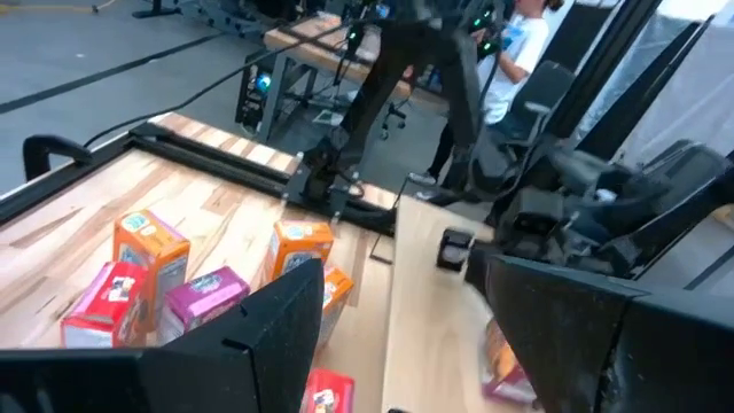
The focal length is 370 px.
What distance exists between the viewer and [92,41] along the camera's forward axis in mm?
2955

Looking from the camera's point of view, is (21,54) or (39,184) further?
(21,54)

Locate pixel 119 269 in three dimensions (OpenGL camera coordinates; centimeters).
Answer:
(-24.0, -5.6, -35.2)

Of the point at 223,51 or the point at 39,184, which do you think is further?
the point at 223,51

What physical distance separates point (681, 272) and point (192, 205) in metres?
3.886

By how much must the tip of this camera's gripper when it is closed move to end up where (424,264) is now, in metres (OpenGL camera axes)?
(0.063, -0.054, -0.392)

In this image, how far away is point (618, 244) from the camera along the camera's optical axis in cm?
79.0

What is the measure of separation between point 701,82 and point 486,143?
290.6 cm

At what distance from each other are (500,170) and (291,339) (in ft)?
1.571

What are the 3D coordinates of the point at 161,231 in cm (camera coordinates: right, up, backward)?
(-23.3, -2.4, -41.1)

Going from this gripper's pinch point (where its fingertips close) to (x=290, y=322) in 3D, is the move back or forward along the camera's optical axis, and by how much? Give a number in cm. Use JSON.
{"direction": "back", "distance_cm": 3.2}

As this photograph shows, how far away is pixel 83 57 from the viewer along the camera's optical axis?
2.697 metres

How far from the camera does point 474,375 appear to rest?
38.3 cm

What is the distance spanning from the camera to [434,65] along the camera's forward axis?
530mm

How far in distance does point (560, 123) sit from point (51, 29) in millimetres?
3797

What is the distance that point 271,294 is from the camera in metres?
0.080

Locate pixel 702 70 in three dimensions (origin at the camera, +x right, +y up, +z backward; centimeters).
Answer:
(222.3, 93.4, -246.5)

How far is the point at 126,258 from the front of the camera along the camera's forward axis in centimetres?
41.3

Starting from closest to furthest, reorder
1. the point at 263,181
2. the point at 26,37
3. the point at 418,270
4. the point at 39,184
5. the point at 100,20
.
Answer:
the point at 418,270 < the point at 39,184 < the point at 263,181 < the point at 26,37 < the point at 100,20

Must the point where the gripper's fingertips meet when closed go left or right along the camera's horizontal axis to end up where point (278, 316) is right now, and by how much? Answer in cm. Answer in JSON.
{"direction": "left", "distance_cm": 2.8}

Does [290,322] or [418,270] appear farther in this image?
[418,270]

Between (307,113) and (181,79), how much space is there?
1133 mm

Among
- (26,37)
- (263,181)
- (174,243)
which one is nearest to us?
(174,243)

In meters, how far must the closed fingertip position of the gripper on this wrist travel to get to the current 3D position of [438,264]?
0.351

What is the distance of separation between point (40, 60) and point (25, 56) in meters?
0.072

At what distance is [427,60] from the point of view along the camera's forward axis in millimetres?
526

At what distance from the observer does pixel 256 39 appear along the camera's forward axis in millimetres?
4507
